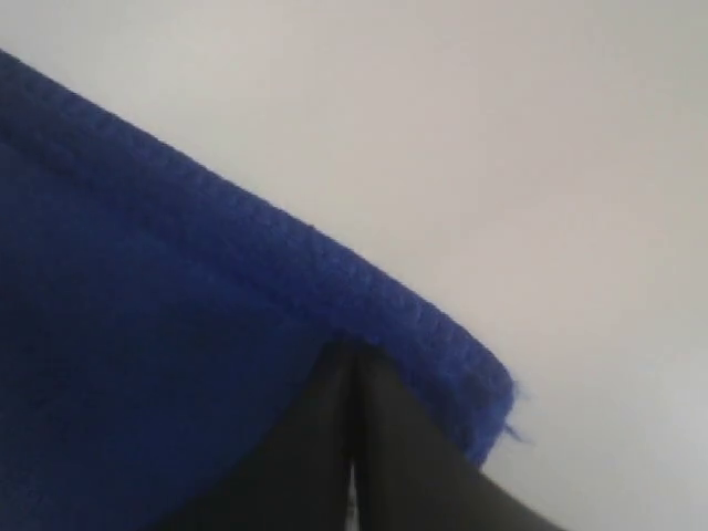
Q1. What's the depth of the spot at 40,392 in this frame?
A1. 11.9 centimetres

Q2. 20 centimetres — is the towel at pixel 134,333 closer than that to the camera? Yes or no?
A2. yes

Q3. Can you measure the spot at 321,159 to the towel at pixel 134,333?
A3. 5.8 centimetres

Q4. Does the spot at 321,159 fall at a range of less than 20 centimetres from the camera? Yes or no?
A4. yes

